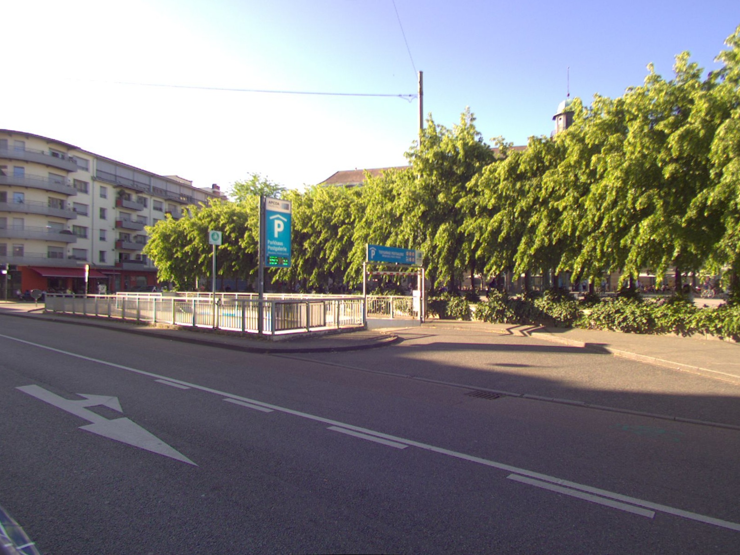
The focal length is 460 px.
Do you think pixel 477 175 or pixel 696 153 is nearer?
pixel 696 153

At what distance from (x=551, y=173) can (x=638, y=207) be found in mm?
2774

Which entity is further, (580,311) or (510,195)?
(510,195)

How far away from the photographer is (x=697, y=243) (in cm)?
1205

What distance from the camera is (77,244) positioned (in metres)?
56.5

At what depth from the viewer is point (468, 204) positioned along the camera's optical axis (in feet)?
57.7

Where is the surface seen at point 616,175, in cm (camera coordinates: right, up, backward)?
(640, 259, -1222)

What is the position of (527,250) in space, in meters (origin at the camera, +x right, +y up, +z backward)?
(5.20, 0.85, -15.42)

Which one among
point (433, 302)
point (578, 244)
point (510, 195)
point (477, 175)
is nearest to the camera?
point (578, 244)

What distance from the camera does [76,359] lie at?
31.6 feet

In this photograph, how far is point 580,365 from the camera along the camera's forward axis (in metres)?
9.33

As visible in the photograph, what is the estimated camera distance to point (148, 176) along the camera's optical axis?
2682 inches

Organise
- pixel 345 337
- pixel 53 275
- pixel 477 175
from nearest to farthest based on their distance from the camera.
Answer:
pixel 345 337, pixel 477 175, pixel 53 275

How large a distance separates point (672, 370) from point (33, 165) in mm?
62515

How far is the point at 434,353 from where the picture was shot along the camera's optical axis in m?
11.0

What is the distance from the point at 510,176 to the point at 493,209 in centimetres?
132

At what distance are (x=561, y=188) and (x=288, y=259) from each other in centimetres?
914

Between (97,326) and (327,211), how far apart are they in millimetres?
14667

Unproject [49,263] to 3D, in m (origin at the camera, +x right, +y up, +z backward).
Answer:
(-36.51, 1.57, -51.36)

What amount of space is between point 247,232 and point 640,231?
23.9 metres

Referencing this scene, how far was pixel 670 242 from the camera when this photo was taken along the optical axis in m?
12.3

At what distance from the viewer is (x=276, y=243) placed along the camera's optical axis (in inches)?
535

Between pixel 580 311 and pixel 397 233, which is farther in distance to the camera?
pixel 397 233
